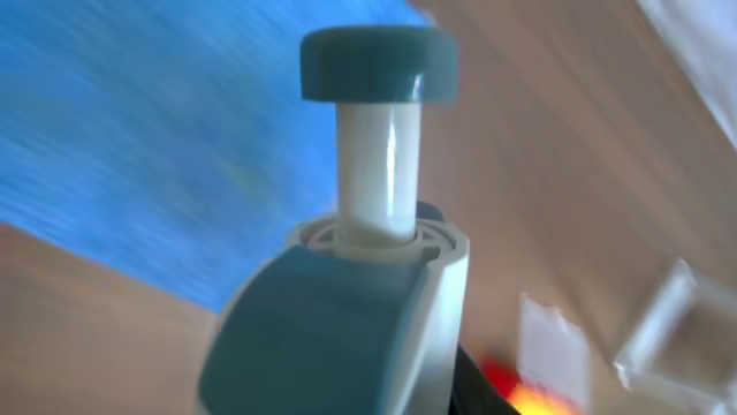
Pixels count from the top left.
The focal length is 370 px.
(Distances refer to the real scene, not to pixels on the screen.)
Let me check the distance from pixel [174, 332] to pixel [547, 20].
roughly 455 millimeters

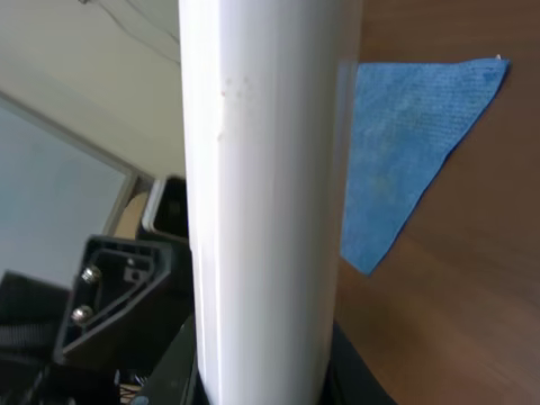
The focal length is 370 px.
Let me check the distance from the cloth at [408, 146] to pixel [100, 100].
roughly 1418 millimeters

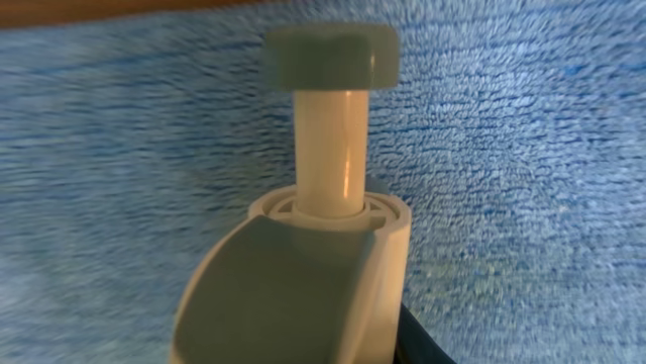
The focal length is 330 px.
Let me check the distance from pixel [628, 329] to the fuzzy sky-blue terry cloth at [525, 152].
roughly 80 millimeters

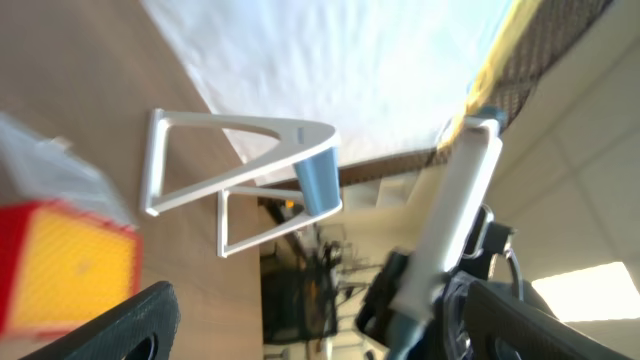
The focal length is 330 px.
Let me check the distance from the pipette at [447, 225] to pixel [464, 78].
roughly 697 millimeters

